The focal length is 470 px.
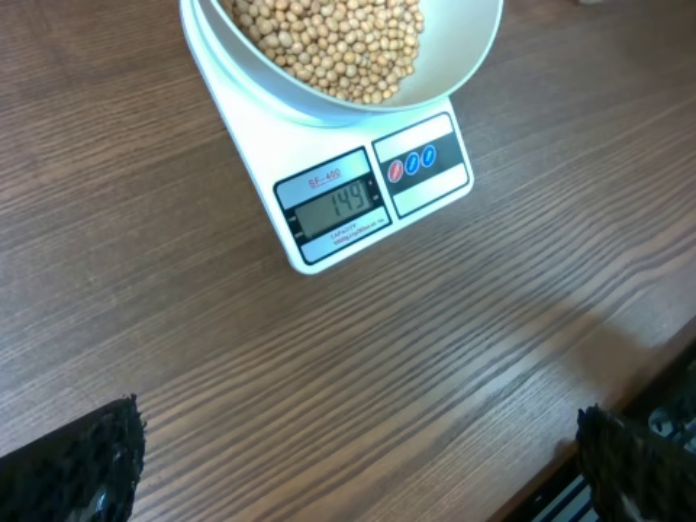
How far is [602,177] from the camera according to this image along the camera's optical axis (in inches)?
16.41

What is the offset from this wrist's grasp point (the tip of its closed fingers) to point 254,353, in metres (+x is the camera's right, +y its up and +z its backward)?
(-0.062, -0.024, -0.203)

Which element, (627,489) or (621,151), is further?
(621,151)

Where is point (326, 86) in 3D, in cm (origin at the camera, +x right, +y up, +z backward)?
(-1.1, 9.5, -25.8)

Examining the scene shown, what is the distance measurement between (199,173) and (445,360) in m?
0.216

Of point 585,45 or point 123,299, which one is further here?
point 585,45

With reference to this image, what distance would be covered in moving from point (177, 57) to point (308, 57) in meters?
0.087

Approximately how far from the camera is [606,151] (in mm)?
419

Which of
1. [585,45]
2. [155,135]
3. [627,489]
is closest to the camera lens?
[627,489]

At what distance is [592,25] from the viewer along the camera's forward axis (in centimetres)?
41.6

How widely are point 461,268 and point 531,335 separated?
0.089m

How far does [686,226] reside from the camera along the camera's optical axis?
1.513ft

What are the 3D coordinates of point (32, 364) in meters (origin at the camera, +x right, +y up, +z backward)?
(-0.166, -0.055, -0.256)

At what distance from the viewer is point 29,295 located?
0.256 metres

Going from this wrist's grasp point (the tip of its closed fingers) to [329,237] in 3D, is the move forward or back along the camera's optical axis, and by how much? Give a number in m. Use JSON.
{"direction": "forward", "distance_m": 0.206}

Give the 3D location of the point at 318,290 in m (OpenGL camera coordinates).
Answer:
(-0.019, -0.020, -0.315)

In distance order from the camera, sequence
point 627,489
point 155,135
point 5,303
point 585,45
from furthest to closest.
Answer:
1. point 585,45
2. point 155,135
3. point 5,303
4. point 627,489

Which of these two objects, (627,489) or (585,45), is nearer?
(627,489)

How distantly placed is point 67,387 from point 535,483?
0.351 metres

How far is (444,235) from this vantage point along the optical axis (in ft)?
1.155

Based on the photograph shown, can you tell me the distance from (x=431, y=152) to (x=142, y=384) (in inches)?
9.23

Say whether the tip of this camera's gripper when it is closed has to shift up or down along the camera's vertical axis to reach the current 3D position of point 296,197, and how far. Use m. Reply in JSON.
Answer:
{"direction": "up", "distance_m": 0.072}

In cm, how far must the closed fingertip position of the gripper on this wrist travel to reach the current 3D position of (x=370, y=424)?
24.6

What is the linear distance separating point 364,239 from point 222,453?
0.159 metres

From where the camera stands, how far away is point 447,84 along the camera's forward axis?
0.801ft

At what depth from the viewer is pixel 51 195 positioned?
260 millimetres

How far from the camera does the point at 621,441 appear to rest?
0.083 meters
